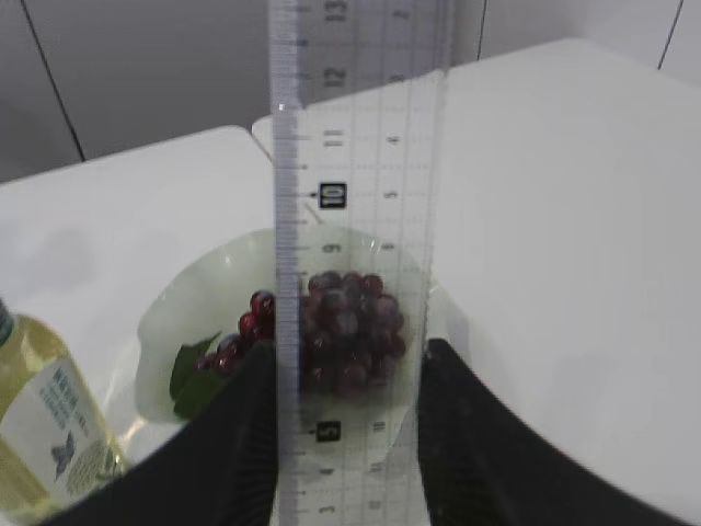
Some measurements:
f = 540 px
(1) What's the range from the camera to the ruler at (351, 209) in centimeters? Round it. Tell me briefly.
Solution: Roughly 10 centimeters.
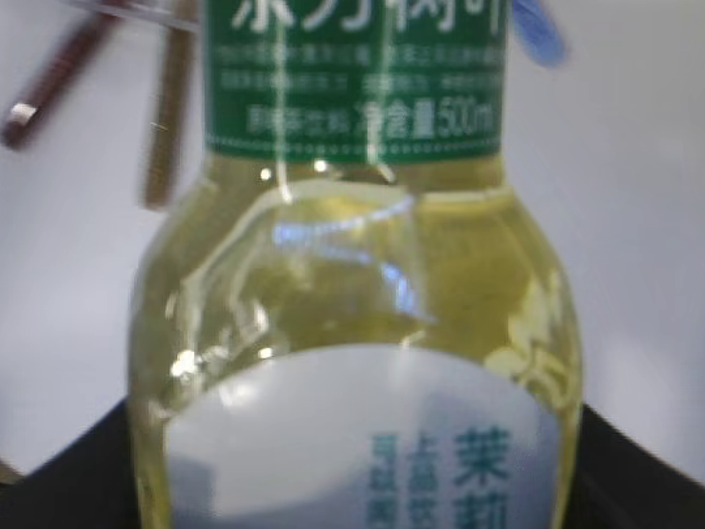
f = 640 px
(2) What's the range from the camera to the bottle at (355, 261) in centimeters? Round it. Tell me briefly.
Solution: Roughly 7 centimeters.
